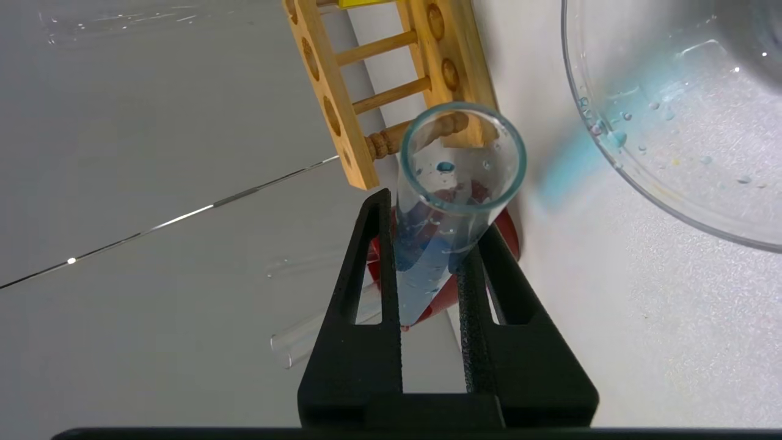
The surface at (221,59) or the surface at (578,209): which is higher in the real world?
the surface at (221,59)
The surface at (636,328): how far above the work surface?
0 millimetres
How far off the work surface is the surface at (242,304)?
215 millimetres
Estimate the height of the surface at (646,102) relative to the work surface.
25 millimetres
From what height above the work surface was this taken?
127 millimetres
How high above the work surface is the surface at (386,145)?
66 millimetres
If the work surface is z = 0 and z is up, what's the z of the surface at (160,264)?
268 millimetres
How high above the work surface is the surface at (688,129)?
19 millimetres
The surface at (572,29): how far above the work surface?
41 millimetres
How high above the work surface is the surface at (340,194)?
72 millimetres
